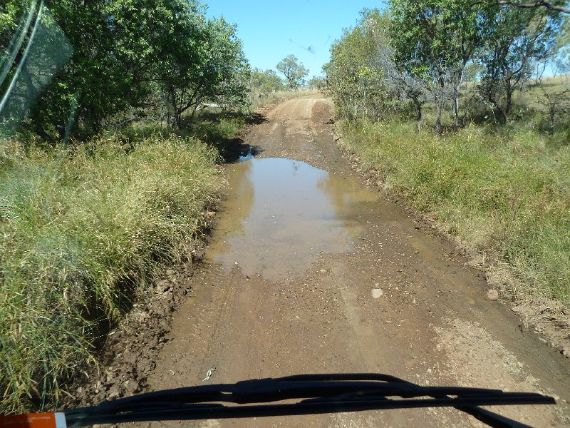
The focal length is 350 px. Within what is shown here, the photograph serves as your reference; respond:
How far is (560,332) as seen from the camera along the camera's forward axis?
12.8 feet

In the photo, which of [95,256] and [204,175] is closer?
[95,256]

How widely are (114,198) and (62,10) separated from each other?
5.28 m

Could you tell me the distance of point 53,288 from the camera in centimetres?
355

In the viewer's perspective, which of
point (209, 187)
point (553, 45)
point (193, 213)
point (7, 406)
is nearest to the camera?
point (7, 406)

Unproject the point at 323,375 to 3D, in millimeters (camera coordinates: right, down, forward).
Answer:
(182, 758, 1663)

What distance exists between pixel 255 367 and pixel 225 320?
0.94 metres

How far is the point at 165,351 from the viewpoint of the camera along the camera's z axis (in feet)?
13.0

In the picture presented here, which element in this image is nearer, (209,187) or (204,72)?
(209,187)

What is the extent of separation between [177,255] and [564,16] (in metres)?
13.1

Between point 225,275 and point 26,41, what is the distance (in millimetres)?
6795

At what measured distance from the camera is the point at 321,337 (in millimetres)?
4082

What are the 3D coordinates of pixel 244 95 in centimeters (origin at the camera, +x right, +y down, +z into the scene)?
(-213, -625, 1878)

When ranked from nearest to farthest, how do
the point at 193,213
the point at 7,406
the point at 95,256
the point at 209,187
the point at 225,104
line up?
the point at 7,406
the point at 95,256
the point at 193,213
the point at 209,187
the point at 225,104

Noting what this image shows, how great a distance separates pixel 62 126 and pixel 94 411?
973 centimetres

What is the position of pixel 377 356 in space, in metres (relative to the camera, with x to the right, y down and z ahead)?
(0.99, 1.52, 3.79)

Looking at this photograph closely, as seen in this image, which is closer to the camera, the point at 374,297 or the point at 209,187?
the point at 374,297

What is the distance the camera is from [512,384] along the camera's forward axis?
132 inches

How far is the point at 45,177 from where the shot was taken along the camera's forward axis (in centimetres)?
592

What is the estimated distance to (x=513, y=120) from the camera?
1244 centimetres

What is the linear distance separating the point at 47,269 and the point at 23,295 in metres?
0.36

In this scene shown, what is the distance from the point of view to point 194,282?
211 inches

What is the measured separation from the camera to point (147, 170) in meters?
7.07
